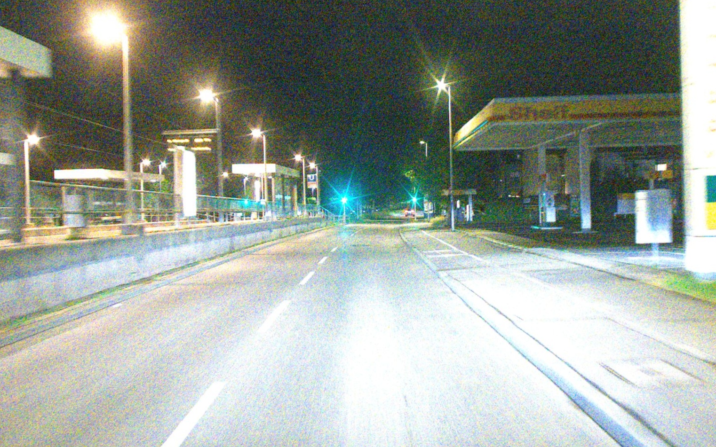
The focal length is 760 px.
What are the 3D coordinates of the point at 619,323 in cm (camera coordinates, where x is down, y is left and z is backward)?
(110, -300, -868)

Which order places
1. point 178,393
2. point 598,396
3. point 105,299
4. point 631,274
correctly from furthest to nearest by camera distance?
point 631,274
point 105,299
point 178,393
point 598,396

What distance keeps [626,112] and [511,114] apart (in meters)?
4.87

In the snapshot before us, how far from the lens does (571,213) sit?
56.2 metres

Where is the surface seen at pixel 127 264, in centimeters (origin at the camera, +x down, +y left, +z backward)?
(78, 458, -1523)

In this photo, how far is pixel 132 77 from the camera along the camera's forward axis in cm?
1590

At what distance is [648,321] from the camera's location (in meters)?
8.72

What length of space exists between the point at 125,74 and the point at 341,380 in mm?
10808

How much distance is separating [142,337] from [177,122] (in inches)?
2789

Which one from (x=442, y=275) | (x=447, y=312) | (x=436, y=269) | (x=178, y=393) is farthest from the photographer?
(x=436, y=269)

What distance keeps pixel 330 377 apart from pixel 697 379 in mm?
3103

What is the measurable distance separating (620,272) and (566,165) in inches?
2257

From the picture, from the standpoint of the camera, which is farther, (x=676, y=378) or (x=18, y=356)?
(x=18, y=356)

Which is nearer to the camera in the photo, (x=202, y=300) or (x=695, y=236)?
(x=695, y=236)

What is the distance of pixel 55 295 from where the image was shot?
11.7 m

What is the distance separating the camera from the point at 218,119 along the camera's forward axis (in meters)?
26.6

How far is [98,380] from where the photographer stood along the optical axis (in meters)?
6.99

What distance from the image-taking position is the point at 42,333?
9.79 meters

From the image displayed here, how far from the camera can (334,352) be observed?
8248 millimetres

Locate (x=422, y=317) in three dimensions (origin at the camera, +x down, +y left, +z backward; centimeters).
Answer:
(127, -91, -1071)

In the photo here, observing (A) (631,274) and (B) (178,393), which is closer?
(B) (178,393)

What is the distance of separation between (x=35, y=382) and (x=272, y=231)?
1148 inches

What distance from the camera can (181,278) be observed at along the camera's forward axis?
679 inches
